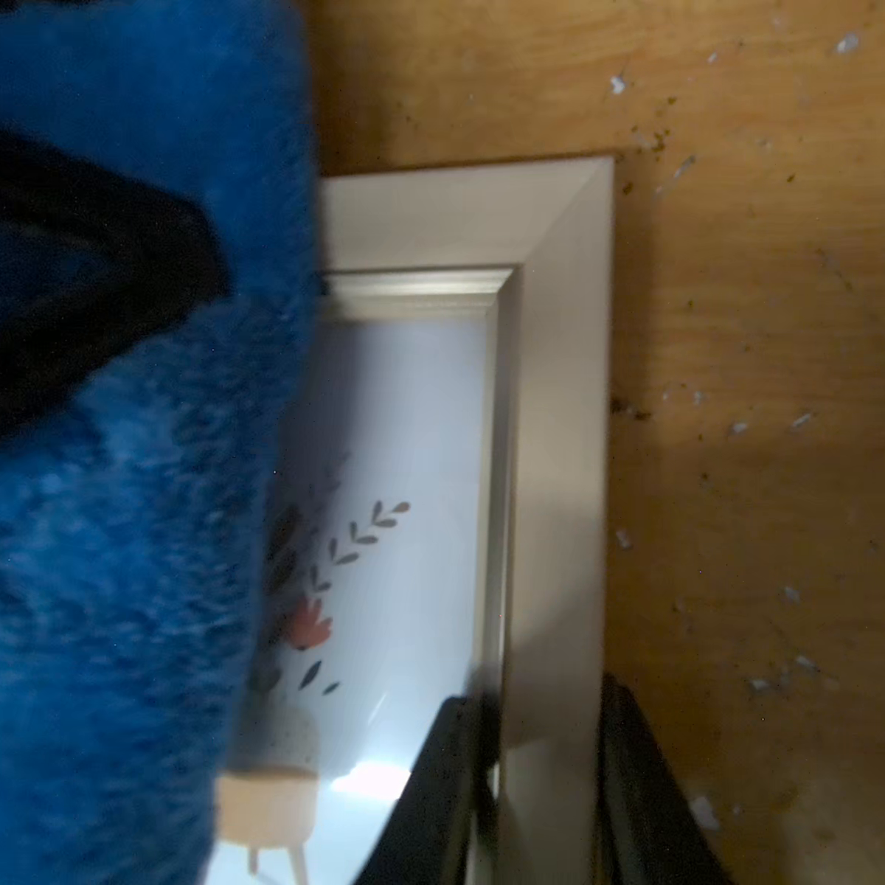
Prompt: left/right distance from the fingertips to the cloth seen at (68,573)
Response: It comes to 2.7 in to the left.

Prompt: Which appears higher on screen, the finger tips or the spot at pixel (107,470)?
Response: In the image, the spot at pixel (107,470) appears higher than the finger tips.

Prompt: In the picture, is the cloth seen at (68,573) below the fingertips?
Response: No.

